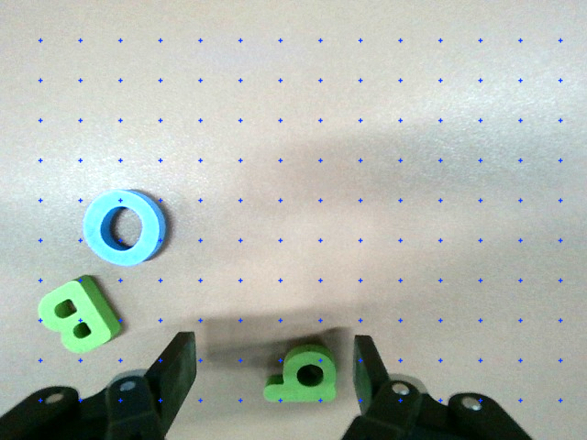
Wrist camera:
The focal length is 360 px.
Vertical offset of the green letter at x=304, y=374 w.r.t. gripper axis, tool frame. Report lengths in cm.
down by 0.6 cm
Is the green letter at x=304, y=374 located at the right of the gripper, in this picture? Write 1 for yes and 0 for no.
1
